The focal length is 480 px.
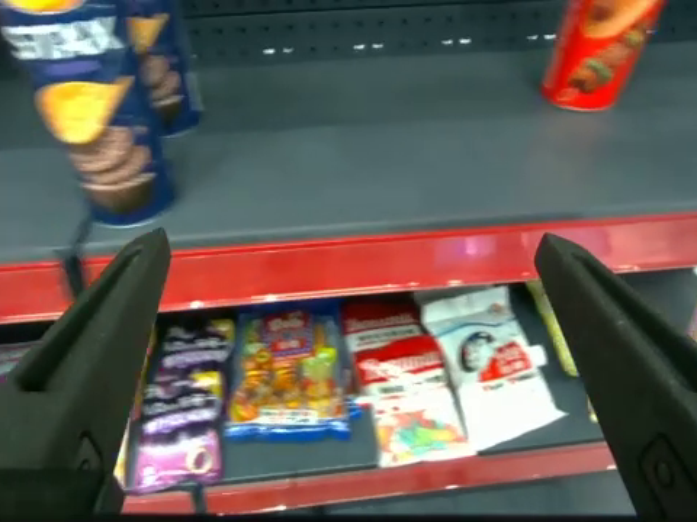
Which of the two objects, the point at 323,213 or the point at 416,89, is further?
the point at 416,89

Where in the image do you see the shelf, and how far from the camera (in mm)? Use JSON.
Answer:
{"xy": [437, 261], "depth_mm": 332}

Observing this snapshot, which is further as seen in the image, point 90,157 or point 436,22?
point 436,22

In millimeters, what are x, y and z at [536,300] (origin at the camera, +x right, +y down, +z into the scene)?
(313, 67, 817)

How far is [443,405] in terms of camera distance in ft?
2.154

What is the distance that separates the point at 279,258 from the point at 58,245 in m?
0.147

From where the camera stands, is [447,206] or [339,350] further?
[339,350]

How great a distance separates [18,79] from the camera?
1.614 feet

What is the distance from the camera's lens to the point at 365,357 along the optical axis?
690mm

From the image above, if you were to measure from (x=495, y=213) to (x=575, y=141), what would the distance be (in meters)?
0.136

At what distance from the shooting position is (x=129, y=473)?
0.589m

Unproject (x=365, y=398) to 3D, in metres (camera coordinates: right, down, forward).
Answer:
(0.022, 0.191, 0.663)

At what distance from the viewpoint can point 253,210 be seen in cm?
33.6

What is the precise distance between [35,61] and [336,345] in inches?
21.29

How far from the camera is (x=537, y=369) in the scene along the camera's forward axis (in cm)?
73.2

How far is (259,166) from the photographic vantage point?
37.8 cm

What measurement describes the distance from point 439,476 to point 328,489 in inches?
5.78

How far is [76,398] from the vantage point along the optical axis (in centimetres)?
7.3
